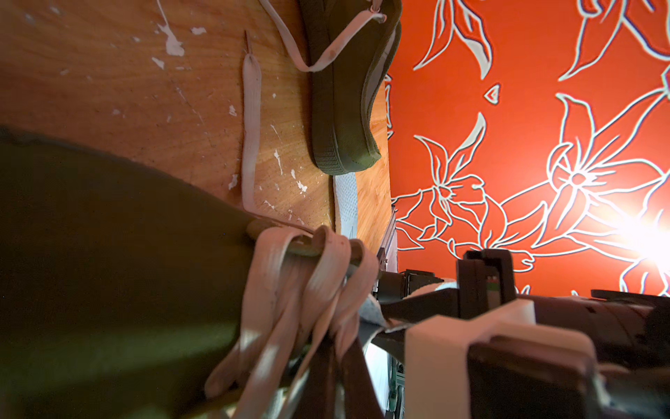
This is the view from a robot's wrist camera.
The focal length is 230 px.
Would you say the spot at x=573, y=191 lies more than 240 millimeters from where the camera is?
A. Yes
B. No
A. Yes
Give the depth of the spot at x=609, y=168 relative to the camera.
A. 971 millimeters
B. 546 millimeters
B. 546 millimeters
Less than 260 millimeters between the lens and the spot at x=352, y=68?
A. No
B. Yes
B. Yes
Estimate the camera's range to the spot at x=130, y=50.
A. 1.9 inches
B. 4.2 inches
B. 4.2 inches
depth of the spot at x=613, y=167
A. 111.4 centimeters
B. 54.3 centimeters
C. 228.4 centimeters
B. 54.3 centimeters
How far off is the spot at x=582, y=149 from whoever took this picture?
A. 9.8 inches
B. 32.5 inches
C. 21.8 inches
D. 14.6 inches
C. 21.8 inches
